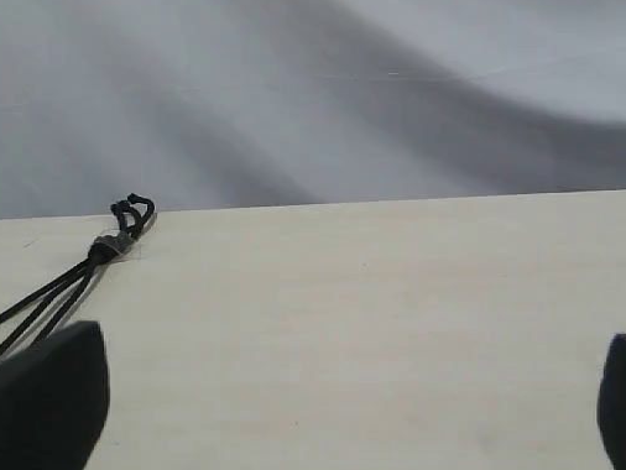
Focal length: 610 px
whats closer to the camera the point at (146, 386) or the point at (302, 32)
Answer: The point at (146, 386).
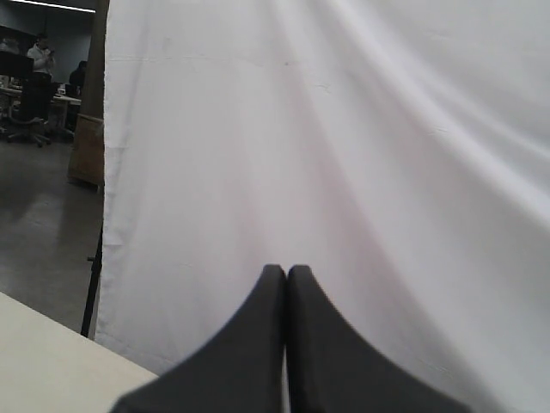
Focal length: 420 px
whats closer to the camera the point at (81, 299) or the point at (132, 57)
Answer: The point at (132, 57).
